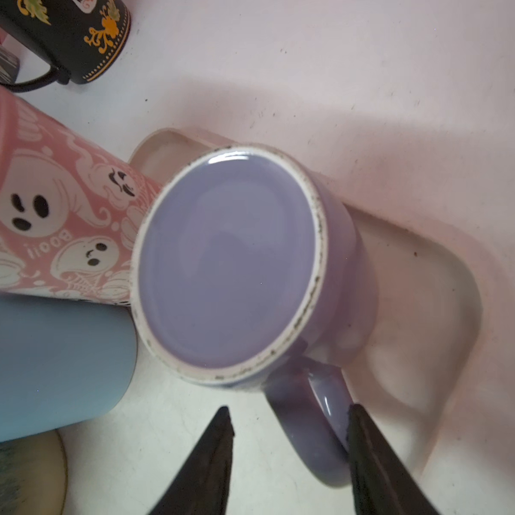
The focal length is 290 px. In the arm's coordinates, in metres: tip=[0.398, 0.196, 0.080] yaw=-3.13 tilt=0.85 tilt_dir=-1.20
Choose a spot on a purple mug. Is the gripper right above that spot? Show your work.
Purple mug: pixel (254, 294)
Going straight down, the gripper lands at: (289, 416)
Gap right in the image ≈ 0.000 m
Gap up in the image ≈ 0.036 m
Image right, in the arm's axes = (cos(yaw), sin(yaw)) = (cos(-3.13), sin(-3.13)) = (-1.000, -0.012)
Image up, in the arm's axes = (-sin(yaw), cos(yaw)) = (0.012, -1.000)
Move = gap right × image right + gap up × image up = 0.000 × (-1.000, -0.012) + 0.036 × (0.012, -1.000) = (0.000, -0.036) m
New position = tip + move = (0.398, 0.196) + (0.000, -0.036) = (0.398, 0.160) m
Distance to move = √(0.000² + (-0.036)²) = 0.036 m
Lined up (within 0.02 m)? 0.036 ≥ 0.02, so no
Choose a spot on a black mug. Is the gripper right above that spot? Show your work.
Black mug: pixel (76, 33)
Going straight down, the gripper lands at: (289, 416)
Gap right in the image ≈ -0.222 m
Gap up in the image ≈ 0.302 m
Image right, in the arm's axes = (cos(yaw), sin(yaw)) = (cos(-3.13), sin(-3.13)) = (-1.000, -0.012)
Image up, in the arm's axes = (-sin(yaw), cos(yaw)) = (0.012, -1.000)
Move = gap right × image right + gap up × image up = -0.222 × (-1.000, -0.012) + 0.302 × (0.012, -1.000) = (0.226, -0.299) m
New position = tip + move = (0.398, 0.196) + (0.226, -0.299) = (0.624, -0.103) m
Distance to move = √(0.226² + (-0.299)²) = 0.375 m
Lined up (within 0.02 m)? 0.375 ≥ 0.02, so no
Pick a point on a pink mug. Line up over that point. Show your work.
Pink mug: pixel (16, 208)
Going straight down, the gripper lands at: (289, 416)
Gap right in the image ≈ -0.098 m
Gap up in the image ≈ 0.073 m
Image right, in the arm's axes = (cos(yaw), sin(yaw)) = (cos(-3.13), sin(-3.13)) = (-1.000, -0.012)
Image up, in the arm's axes = (-sin(yaw), cos(yaw)) = (0.012, -1.000)
Move = gap right × image right + gap up × image up = -0.098 × (-1.000, -0.012) + 0.073 × (0.012, -1.000) = (0.099, -0.072) m
New position = tip + move = (0.398, 0.196) + (0.099, -0.072) = (0.497, 0.124) m
Distance to move = √(0.099² + (-0.072)²) = 0.122 m
Lined up already (within 0.02 m)? 0.122 ≥ 0.02, so no
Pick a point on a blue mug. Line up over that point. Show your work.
Blue mug: pixel (5, 367)
Going straight down, the gripper lands at: (289, 416)
Gap right in the image ≈ -0.142 m
Gap up in the image ≈ 0.015 m
Image right, in the arm's axes = (cos(yaw), sin(yaw)) = (cos(-3.13), sin(-3.13)) = (-1.000, -0.012)
Image up, in the arm's axes = (-sin(yaw), cos(yaw)) = (0.012, -1.000)
Move = gap right × image right + gap up × image up = -0.142 × (-1.000, -0.012) + 0.015 × (0.012, -1.000) = (0.142, -0.013) m
New position = tip + move = (0.398, 0.196) + (0.142, -0.013) = (0.540, 0.183) m
Distance to move = √(0.142² + (-0.013)²) = 0.143 m
Lined up already (within 0.02 m)? 0.143 ≥ 0.02, so no
